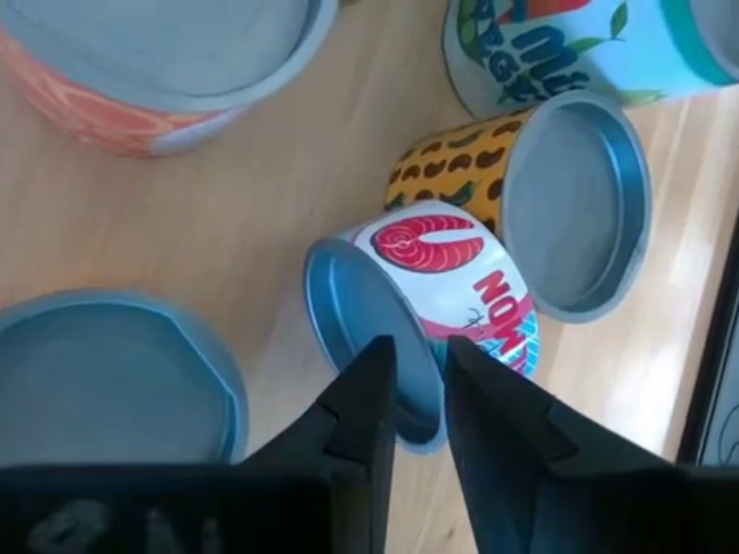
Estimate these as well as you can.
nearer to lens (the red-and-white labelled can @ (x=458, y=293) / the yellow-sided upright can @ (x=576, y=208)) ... The red-and-white labelled can.
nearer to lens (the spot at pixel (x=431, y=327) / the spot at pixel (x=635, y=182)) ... The spot at pixel (x=431, y=327).
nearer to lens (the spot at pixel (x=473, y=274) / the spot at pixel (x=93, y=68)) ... The spot at pixel (x=93, y=68).
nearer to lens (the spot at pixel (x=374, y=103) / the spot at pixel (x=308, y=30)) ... The spot at pixel (x=308, y=30).
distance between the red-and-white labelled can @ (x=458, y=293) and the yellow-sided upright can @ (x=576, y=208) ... 61 mm.
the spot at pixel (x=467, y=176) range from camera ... 142 mm.
